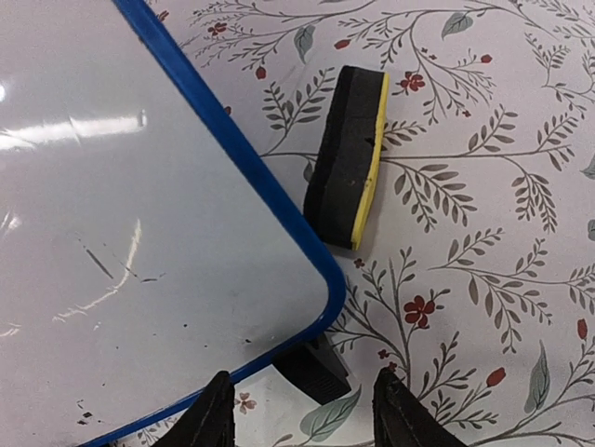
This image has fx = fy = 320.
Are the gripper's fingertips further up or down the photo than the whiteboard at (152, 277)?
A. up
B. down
B
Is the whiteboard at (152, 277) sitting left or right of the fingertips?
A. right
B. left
B
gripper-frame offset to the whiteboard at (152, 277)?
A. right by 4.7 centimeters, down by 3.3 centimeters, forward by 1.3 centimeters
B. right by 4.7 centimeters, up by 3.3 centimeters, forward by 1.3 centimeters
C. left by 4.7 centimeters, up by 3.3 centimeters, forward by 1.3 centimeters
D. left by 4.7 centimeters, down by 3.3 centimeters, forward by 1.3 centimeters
C
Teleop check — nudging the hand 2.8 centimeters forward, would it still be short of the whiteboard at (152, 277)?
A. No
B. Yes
A
